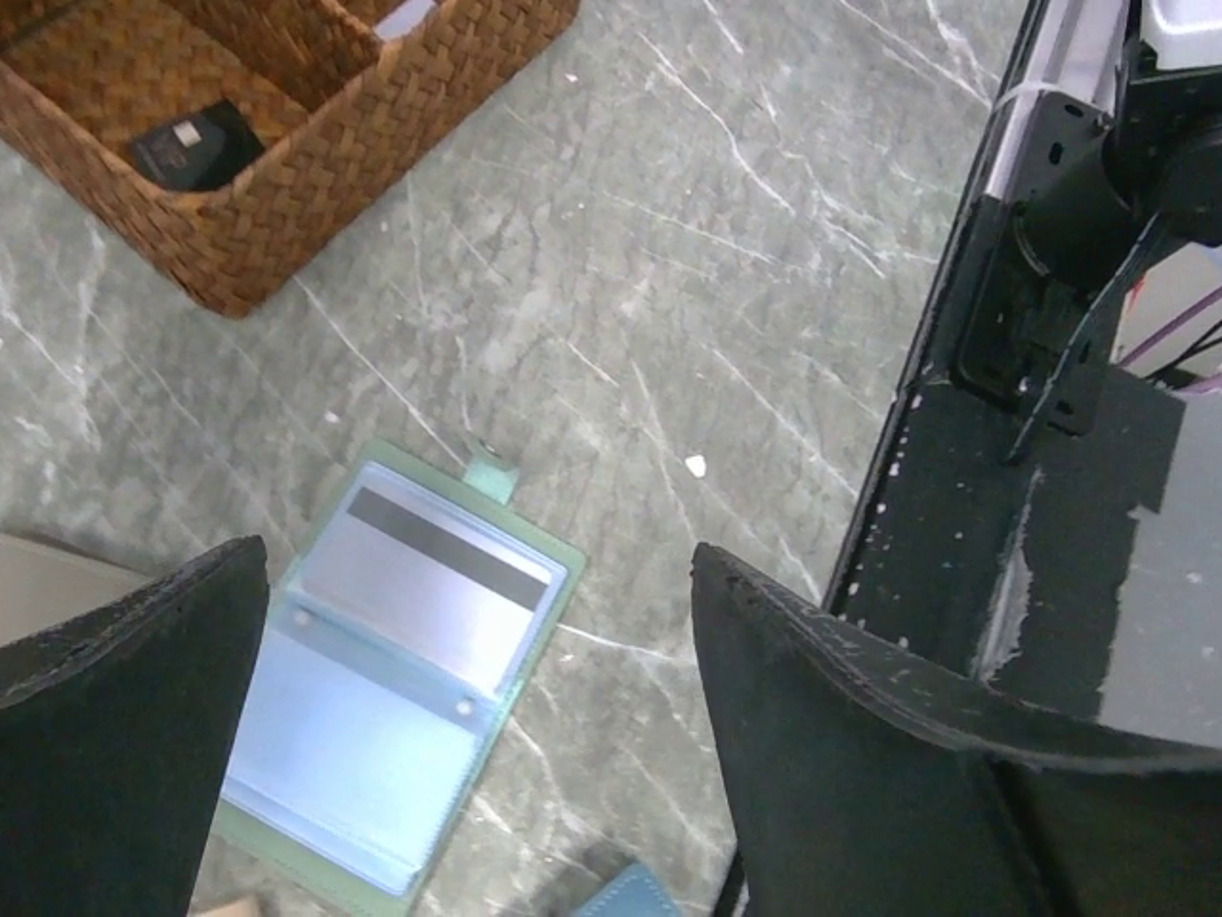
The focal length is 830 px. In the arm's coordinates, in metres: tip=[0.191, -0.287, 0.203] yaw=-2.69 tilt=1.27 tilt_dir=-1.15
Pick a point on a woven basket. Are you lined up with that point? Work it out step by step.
Woven basket: at (75, 71)
Spot straight below the gripper: (443, 684)
Gap right in the picture ≈ -0.190 m
Gap up in the picture ≈ 0.283 m
Picture right, in the arm's axes = (cos(yaw), sin(yaw)) = (cos(-2.69), sin(-2.69)) = (-0.900, -0.436)
Picture up, in the arm's axes = (-sin(yaw), cos(yaw)) = (0.436, -0.900)
Move = gap right × picture right + gap up × picture up = -0.190 × (-0.900, -0.436) + 0.283 × (0.436, -0.900) = (0.294, -0.172) m
New position = tip + move = (0.191, -0.287) + (0.294, -0.172) = (0.485, -0.459) m
Length of the move = √(0.294² + (-0.172)²) = 0.341 m
Lined up (within 0.02 m)? 0.341 ≥ 0.02, so no
